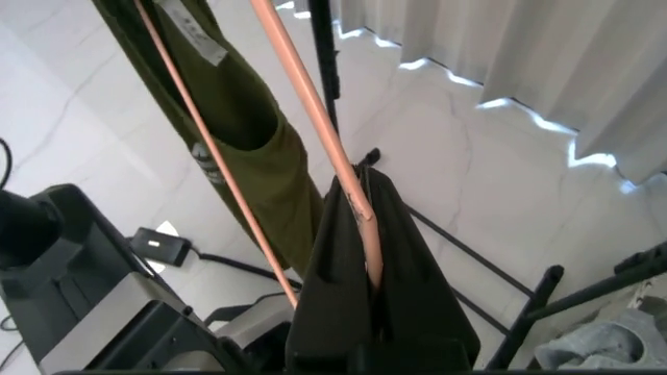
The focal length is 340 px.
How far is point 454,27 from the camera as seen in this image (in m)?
1.363

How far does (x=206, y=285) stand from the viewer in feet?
3.747

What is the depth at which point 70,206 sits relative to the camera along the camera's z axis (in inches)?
18.07

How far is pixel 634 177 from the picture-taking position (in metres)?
1.133

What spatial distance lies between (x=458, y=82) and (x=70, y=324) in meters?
1.539

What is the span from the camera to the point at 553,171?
1230mm

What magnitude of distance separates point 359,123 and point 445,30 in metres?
0.532

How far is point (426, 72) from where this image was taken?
154.6 centimetres

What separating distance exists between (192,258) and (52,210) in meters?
0.789

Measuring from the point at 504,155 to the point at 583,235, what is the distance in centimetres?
37.6

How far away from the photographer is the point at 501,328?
0.980 metres

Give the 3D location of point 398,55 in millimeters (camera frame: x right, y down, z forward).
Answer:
(324, -634, 1620)

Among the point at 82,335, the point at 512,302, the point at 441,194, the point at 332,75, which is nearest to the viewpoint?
the point at 82,335

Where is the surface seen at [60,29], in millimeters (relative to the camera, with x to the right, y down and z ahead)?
(-1627, -948, 2001)

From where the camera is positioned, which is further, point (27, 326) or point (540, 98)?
point (540, 98)

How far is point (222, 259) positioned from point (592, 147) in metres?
1.348

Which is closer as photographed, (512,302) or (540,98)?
(512,302)

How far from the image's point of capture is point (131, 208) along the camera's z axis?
1.333m

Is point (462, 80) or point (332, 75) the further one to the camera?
point (462, 80)

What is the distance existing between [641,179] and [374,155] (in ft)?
2.949

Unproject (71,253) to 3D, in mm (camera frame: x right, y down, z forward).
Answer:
(-339, 87, 434)

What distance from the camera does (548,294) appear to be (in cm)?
99.0

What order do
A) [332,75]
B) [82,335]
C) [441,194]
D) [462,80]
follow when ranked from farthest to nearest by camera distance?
[462,80] > [441,194] > [332,75] > [82,335]
